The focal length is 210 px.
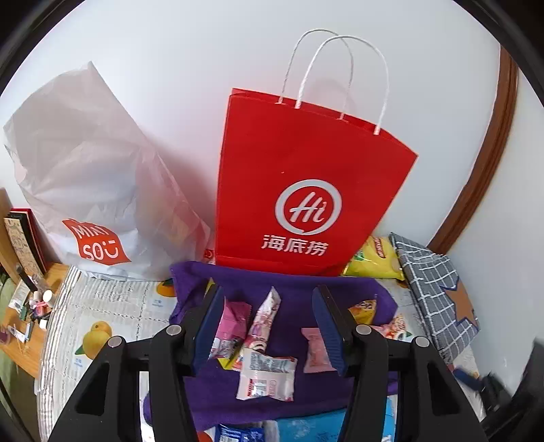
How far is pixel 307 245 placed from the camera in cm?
29.6

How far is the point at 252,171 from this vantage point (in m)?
0.214

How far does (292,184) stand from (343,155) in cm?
6.6

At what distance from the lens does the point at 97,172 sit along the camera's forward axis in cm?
13.7

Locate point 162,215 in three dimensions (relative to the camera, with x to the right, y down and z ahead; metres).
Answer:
(-0.128, -0.025, 0.229)

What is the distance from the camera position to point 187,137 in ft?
0.940

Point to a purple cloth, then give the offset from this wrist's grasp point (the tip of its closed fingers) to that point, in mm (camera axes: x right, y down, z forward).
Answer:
(299,289), offset (51, 53, 201)

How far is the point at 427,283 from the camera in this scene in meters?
0.401

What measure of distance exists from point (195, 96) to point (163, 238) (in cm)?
21.2

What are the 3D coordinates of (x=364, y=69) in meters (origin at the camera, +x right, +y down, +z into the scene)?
(0.157, -0.273, 0.233)

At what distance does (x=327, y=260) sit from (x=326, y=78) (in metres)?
0.293

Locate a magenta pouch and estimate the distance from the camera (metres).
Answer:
[231, 323], 0.215 metres

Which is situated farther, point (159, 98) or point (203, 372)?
point (159, 98)

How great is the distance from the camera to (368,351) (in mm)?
62

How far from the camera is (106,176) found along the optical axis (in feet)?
0.481

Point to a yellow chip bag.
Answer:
(374, 262)

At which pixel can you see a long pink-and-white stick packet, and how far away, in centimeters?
(264, 320), 25.7 centimeters

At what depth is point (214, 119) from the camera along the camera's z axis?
276 mm

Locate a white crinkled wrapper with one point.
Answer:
(267, 377)

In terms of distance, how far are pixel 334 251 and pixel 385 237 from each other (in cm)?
24.2

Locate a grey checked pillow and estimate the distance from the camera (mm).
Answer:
(439, 299), 366 mm

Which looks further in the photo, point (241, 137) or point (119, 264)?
point (119, 264)

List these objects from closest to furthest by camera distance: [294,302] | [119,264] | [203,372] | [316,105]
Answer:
[203,372], [119,264], [316,105], [294,302]
